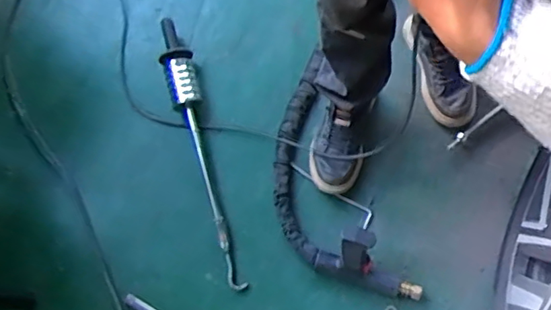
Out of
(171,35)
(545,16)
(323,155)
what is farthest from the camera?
(171,35)

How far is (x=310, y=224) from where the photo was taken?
42.61 inches

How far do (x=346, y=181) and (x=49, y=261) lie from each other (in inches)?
24.81

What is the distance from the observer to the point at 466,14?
30.8cm

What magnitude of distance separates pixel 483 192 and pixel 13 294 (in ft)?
3.146

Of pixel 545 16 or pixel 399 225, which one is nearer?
pixel 545 16

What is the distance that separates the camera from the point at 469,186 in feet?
3.660

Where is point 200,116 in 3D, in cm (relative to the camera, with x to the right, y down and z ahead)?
(-16.1, -8.2, 115.6)

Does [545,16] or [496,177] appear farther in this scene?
[496,177]

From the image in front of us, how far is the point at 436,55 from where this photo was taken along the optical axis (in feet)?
3.604

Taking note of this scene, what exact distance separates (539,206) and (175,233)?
754 millimetres

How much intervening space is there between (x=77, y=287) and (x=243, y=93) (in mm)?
540

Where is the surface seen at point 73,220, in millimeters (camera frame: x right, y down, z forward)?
(-430, 139, 1143)

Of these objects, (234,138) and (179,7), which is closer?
(234,138)

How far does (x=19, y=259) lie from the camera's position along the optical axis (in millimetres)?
1056

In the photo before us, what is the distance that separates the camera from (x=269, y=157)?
1139 mm

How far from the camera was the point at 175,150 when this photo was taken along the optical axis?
1.236m

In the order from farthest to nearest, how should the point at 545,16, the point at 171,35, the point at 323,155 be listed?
the point at 171,35, the point at 323,155, the point at 545,16

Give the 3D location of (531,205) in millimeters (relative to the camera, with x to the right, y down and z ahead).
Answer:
(462, 91, 968)

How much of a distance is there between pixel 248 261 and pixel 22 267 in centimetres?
44.6

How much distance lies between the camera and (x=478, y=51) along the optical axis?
0.311 m

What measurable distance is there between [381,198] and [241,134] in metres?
0.326

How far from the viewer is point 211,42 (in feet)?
4.081
